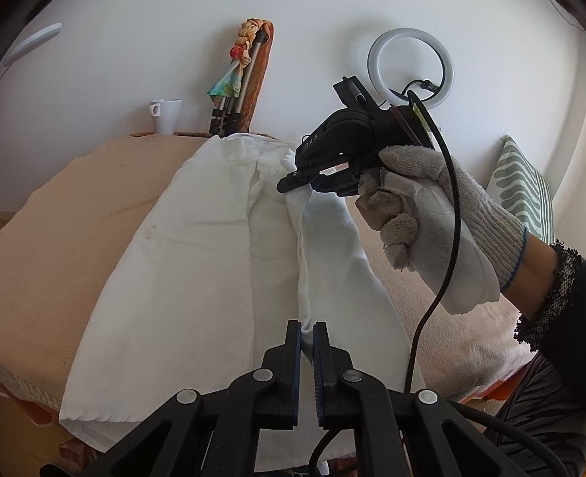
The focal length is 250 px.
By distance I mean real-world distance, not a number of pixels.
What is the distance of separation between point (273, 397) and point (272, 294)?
0.12 metres

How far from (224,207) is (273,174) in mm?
125

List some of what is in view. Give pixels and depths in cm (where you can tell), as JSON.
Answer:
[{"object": "white garment", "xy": [204, 274], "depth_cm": 17.6}, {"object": "white mug", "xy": [166, 115], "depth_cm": 47.8}, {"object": "beige padded table", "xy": [61, 234]}, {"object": "ring light", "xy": [410, 65]}, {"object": "striped cushion", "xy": [524, 186]}]

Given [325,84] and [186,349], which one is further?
[325,84]

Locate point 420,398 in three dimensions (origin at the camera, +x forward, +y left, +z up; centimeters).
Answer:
(5.7, -4.0, -5.0)

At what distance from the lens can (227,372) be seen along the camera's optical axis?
0.12m

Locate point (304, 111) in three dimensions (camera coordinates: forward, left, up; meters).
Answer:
(0.597, -0.027, 0.343)

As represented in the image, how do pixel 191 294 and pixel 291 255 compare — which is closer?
pixel 191 294

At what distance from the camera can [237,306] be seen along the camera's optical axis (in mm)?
161

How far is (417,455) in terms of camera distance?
41 millimetres

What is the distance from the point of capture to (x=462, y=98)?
564mm

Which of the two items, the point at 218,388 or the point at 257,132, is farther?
the point at 257,132

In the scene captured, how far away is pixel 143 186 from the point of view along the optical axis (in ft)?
0.93

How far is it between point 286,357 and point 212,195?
0.22 m

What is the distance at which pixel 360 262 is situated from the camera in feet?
0.66

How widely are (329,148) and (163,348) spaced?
0.660 ft

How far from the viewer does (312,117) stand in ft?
2.00

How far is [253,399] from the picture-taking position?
0.198ft
